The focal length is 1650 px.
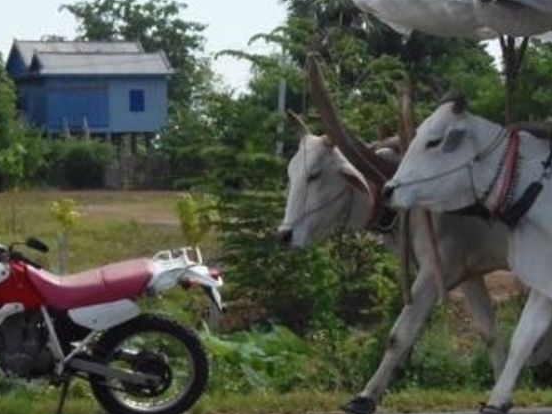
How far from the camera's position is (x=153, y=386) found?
9238 millimetres

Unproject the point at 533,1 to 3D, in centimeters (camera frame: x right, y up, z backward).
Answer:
(131, 104, -840)

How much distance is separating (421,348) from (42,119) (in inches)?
2179

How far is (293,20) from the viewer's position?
49.2 ft

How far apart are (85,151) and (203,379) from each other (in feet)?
153

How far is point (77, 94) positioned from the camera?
64.8 metres

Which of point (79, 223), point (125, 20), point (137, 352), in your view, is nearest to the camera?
point (137, 352)

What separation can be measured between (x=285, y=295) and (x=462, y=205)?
568cm

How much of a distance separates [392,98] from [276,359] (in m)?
3.96

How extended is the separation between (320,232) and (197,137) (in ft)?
17.6

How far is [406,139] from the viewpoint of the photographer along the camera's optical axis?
956cm

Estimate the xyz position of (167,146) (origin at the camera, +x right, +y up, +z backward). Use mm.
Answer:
(-1405, 784, -21367)

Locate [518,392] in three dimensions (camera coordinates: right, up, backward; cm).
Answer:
(150, -115, -1027)

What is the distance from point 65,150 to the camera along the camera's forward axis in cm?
5540

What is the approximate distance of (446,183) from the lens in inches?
352

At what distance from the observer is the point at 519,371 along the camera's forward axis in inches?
341

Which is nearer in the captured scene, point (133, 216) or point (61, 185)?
point (133, 216)

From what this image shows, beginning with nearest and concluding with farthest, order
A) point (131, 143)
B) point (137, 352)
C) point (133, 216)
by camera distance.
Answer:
point (137, 352)
point (133, 216)
point (131, 143)

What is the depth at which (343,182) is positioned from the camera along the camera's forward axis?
10.0 meters

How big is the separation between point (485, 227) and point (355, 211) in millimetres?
848

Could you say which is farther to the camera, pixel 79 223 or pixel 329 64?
pixel 79 223

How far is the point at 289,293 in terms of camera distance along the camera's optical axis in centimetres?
1452
